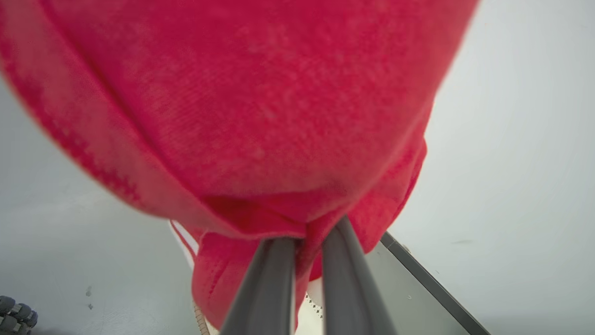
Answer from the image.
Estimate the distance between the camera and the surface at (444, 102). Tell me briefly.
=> Approximately 46.9 centimeters.
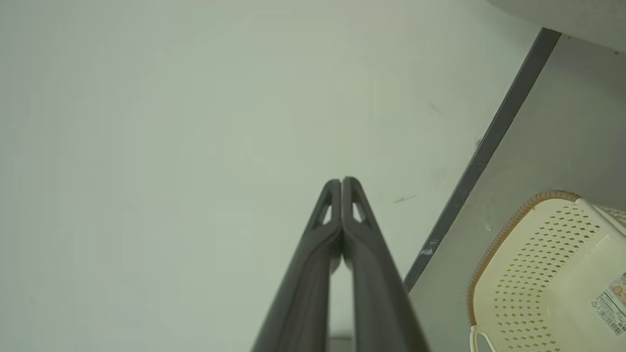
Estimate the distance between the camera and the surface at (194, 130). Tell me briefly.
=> Approximately 52.8 centimeters.
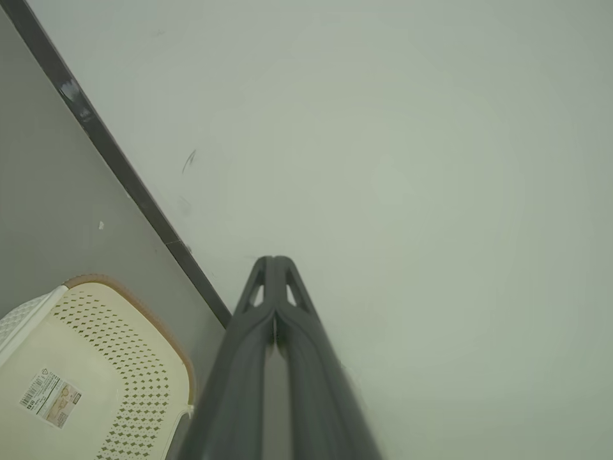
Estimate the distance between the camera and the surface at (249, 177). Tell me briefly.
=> Approximately 59.1 centimeters.
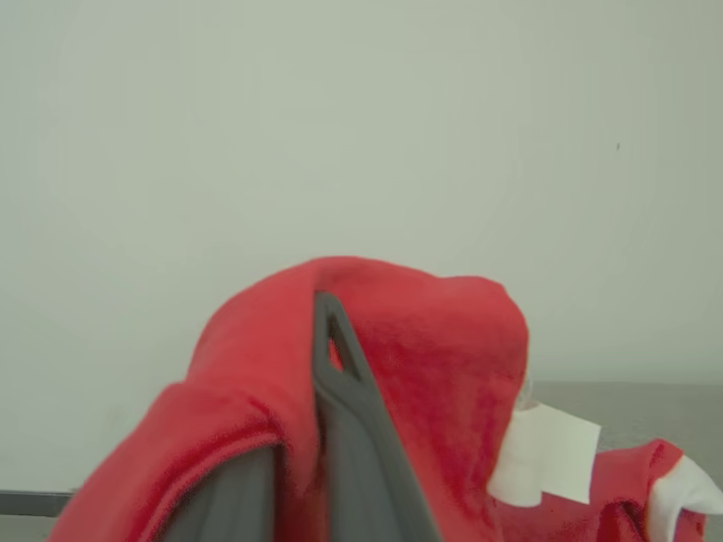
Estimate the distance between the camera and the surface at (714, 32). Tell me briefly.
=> Approximately 54.5 centimeters.
